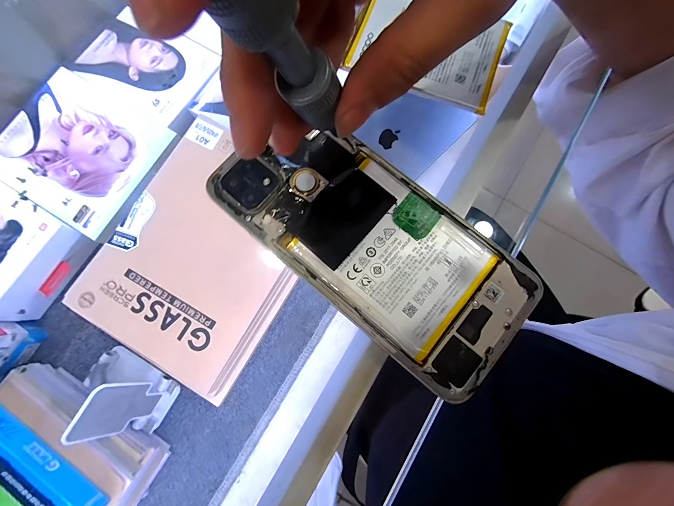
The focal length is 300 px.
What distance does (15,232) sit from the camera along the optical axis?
364 mm

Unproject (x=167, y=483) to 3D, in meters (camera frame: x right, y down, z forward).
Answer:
(-0.210, 0.286, 0.369)

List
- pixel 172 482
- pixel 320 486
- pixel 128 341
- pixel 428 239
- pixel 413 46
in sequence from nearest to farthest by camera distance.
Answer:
1. pixel 413 46
2. pixel 428 239
3. pixel 320 486
4. pixel 128 341
5. pixel 172 482

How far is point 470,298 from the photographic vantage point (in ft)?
0.463

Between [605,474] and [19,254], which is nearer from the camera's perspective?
[605,474]

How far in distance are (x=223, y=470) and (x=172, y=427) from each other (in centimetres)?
8.5

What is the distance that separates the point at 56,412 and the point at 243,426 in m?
0.206

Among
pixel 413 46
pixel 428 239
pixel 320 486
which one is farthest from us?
pixel 320 486

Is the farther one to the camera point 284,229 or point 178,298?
point 178,298

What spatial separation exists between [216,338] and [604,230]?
0.400 metres

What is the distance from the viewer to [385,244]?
146 millimetres

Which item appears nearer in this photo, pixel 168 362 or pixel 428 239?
pixel 428 239

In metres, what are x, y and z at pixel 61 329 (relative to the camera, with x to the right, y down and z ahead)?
(-0.385, 0.107, 0.416)

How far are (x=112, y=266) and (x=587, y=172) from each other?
486 millimetres

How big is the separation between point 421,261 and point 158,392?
389mm

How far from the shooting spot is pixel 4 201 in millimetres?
369

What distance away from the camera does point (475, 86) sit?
0.547ft

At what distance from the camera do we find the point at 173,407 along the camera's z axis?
0.386 meters

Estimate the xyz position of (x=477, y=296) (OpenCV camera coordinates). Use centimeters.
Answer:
(6.6, 2.1, 14.1)

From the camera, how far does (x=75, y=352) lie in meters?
0.403

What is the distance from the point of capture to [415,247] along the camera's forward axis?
145mm

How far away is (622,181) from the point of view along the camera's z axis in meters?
0.232

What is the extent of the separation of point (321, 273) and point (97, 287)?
1.099 feet
